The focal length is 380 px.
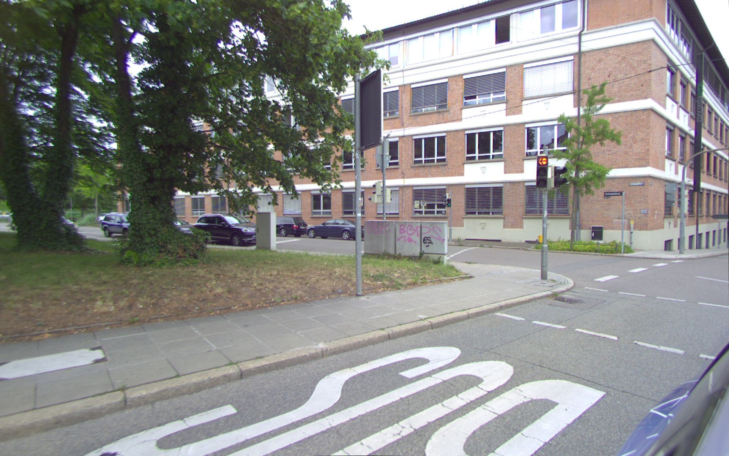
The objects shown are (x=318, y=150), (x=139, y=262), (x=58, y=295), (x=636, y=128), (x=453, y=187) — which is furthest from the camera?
(x=453, y=187)

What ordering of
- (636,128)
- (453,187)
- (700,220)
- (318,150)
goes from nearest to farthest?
(318,150)
(636,128)
(453,187)
(700,220)

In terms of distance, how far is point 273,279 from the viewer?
23.8 ft

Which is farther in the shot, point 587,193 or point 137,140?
point 587,193

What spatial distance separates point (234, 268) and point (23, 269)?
371cm

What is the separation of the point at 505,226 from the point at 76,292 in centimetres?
2406

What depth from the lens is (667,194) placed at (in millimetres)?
23436

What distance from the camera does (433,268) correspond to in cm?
1014

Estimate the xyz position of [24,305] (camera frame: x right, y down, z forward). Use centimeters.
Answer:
(-437, 103, 492)

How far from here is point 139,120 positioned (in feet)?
25.2

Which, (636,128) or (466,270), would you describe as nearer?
(466,270)

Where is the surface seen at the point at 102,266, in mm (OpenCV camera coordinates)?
(-5298, 849, 7763)

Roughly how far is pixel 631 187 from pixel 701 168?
1156 centimetres

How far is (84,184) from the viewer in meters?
23.6

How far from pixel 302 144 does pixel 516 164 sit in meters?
19.7

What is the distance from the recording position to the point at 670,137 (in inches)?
930

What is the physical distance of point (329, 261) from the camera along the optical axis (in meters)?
10.3

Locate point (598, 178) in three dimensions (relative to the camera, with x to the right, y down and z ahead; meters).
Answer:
(11.52, -2.09, 18.18)

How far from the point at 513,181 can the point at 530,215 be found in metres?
2.41

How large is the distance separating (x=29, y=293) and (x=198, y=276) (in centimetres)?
230

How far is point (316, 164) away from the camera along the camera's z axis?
36.1ft

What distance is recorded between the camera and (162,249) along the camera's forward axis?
8.26 metres
